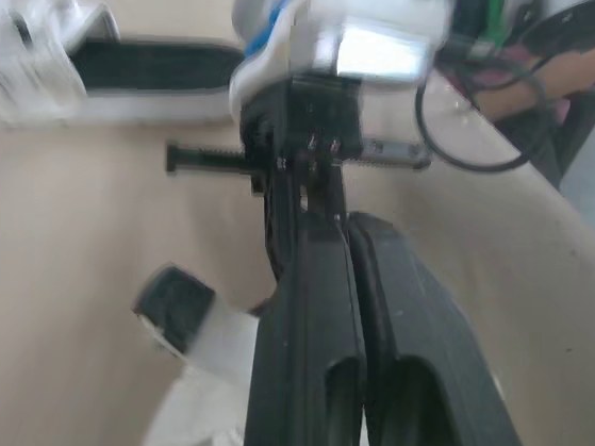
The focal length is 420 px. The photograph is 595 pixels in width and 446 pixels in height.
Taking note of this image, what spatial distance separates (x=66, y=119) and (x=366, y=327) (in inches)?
13.14

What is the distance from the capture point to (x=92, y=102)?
0.316 metres

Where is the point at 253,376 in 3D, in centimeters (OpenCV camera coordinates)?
(-0.6, 2.2, 6.2)

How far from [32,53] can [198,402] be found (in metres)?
0.271

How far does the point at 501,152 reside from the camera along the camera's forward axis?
0.354m

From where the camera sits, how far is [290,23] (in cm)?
14.0

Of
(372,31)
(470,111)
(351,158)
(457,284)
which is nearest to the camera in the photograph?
(372,31)

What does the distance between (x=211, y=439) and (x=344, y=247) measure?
0.116 meters

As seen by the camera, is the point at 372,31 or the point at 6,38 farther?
the point at 6,38

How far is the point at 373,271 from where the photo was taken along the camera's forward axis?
69mm

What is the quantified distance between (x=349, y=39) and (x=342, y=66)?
0.010m

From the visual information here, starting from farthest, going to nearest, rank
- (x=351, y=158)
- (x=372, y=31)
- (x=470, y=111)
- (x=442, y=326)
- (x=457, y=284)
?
(x=470, y=111), (x=457, y=284), (x=351, y=158), (x=372, y=31), (x=442, y=326)

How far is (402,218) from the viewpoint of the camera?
0.959ft

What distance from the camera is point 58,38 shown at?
297 mm

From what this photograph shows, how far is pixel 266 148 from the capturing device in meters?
0.200

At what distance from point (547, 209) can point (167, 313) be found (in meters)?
0.295

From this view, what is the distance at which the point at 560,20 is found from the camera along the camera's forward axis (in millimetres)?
233

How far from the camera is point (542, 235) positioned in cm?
29.4

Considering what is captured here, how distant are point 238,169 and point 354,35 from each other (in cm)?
9.6

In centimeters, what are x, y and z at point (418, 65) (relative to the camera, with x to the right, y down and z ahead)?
(4.3, -5.6, 14.7)

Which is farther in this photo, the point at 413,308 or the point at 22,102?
the point at 22,102

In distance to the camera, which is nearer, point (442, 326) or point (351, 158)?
point (442, 326)

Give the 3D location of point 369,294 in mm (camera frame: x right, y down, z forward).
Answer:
(11, 11, 66)
